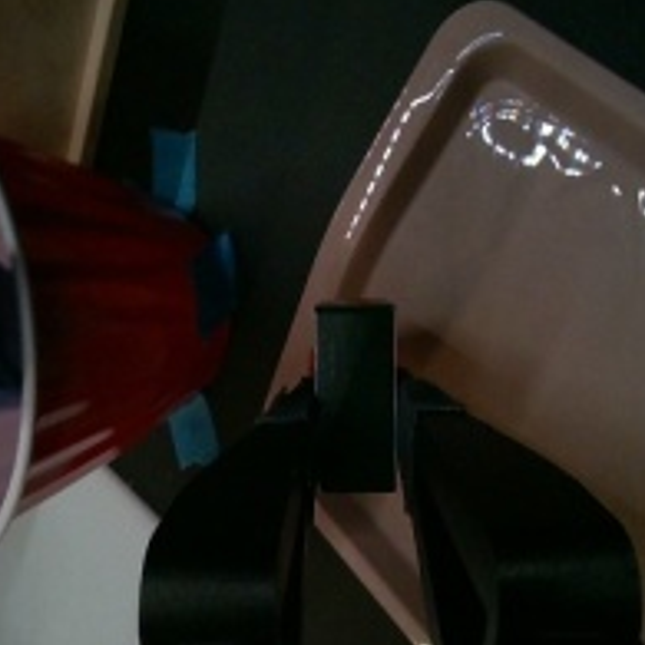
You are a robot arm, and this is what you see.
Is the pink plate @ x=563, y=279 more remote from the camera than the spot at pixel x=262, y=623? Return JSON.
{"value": true}

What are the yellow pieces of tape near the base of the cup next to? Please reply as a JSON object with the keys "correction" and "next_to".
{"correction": "The pieces of tape are blue, not yellow.", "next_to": "the red cup"}

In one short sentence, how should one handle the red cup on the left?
Grip it lightly so that its sides are not crushed.

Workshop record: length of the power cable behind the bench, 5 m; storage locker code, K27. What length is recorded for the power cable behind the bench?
5 m

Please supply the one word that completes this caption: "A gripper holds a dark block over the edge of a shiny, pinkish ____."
Tray

